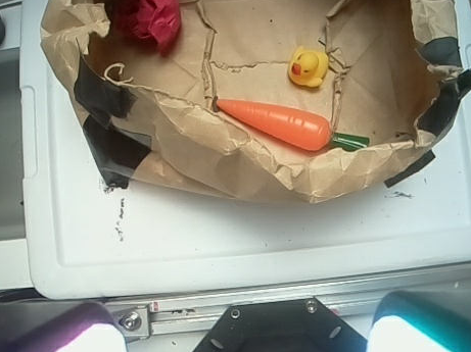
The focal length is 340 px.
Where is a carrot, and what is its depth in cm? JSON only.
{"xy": [305, 130], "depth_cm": 26.7}
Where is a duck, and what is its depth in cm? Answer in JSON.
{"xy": [308, 65], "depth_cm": 26.6}
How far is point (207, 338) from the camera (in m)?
0.27
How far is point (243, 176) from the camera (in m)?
0.18
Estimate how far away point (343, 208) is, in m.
0.28
